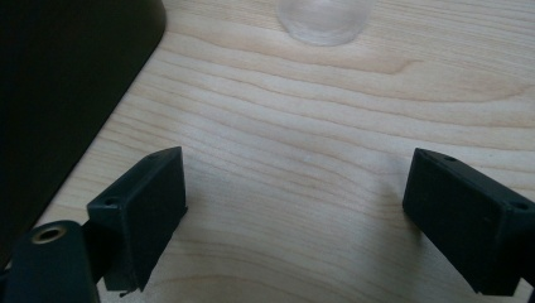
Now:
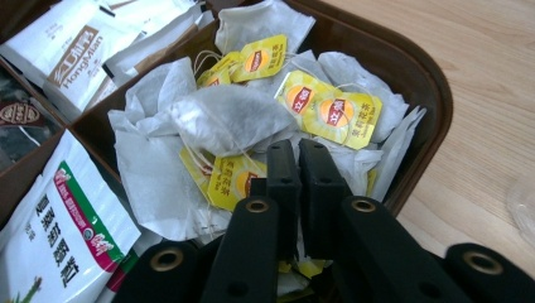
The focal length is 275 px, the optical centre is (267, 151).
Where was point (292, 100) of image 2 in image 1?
out of view
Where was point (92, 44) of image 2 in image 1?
out of view
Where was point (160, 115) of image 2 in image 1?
out of view
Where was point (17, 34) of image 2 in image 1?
out of view
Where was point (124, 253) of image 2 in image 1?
out of view
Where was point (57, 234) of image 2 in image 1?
out of view
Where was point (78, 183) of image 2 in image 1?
out of view
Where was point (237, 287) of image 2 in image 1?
on the gripper
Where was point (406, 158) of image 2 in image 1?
out of view
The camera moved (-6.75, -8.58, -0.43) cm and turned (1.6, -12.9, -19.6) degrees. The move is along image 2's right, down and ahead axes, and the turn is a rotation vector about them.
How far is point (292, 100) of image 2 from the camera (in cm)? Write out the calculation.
Same point in image 1: out of view, so can't triangulate
Depth by eye ≈ 13.9 cm
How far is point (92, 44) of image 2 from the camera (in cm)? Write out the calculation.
Same point in image 1: out of view, so can't triangulate
Depth by eye ≈ 16.9 cm
